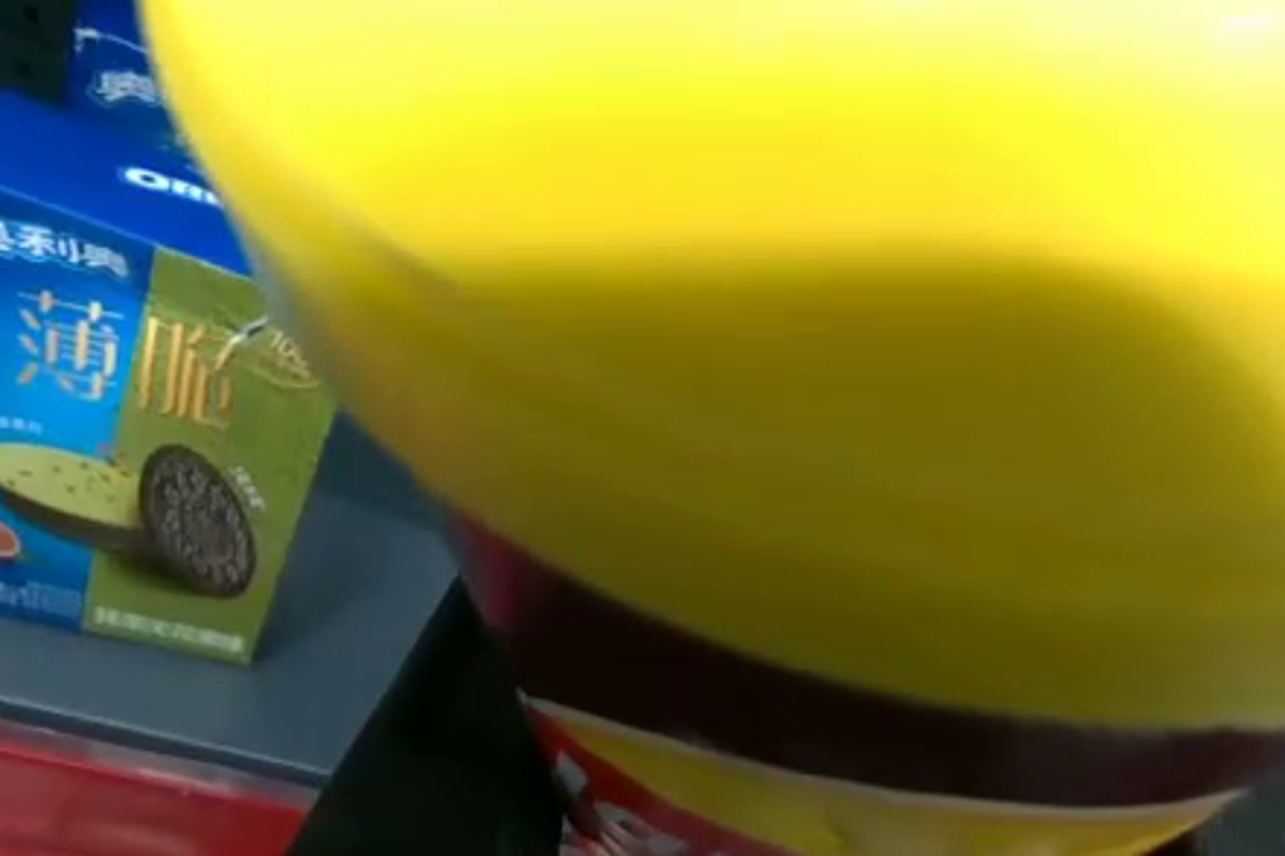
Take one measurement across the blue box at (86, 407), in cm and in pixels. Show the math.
Real size ~ 12.6 cm
Edges: (44, 622), (138, 142)
Size in the image = sqrt((138 - 44)**2 + (622 - 142)**2) = 489 px
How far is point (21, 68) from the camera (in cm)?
37.1
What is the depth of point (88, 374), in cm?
21.6
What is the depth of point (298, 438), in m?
0.231
